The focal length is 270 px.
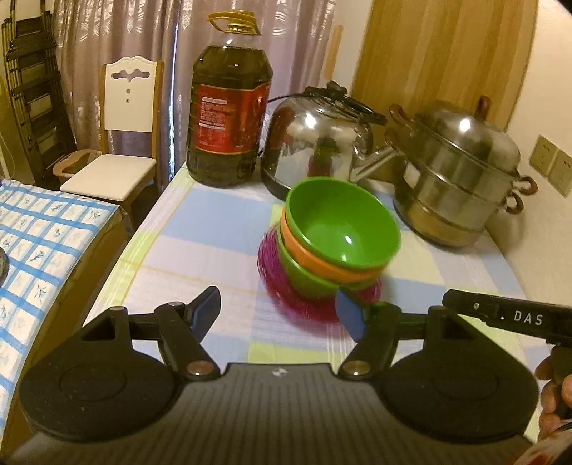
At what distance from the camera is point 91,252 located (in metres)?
0.686

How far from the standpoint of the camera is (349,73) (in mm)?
570

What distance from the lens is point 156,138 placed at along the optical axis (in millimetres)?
1179

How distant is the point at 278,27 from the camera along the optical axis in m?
1.056

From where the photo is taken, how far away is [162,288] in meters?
0.324

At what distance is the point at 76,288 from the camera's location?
2.007 feet

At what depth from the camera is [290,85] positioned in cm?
123.6

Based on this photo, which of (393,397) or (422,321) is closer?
(393,397)

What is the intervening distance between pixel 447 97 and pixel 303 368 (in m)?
0.710

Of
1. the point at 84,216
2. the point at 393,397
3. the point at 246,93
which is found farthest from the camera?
the point at 84,216

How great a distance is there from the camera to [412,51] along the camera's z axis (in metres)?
0.458

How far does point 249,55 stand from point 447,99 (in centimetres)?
49.1

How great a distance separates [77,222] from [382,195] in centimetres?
94.3

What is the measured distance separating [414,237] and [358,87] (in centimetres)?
36.1

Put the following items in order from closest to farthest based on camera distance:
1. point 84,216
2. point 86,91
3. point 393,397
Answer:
1. point 393,397
2. point 84,216
3. point 86,91

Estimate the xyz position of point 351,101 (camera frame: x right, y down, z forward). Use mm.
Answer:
(161, -285, 538)

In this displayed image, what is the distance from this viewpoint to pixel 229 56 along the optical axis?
0.370 metres

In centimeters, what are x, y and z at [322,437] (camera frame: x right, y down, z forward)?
(0.8, 4.0, 3.9)

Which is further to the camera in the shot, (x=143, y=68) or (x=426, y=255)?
(x=143, y=68)

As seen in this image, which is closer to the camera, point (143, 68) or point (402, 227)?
point (402, 227)

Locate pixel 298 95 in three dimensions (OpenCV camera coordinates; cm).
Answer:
(3.7, -27.0, 49.8)

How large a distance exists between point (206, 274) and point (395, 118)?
0.469m

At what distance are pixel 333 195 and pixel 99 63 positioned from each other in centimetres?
172.9
